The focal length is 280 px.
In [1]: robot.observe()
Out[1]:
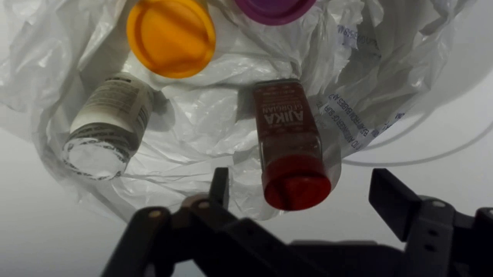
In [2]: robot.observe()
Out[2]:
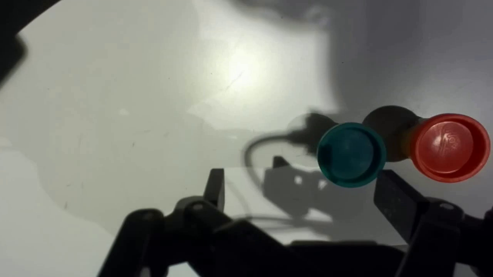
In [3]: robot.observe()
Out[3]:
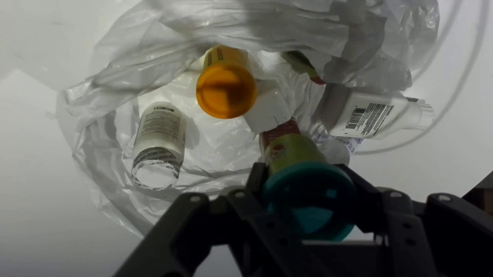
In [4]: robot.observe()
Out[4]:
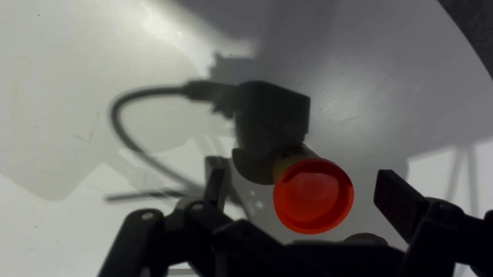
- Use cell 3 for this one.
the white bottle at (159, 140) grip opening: 4 cm.
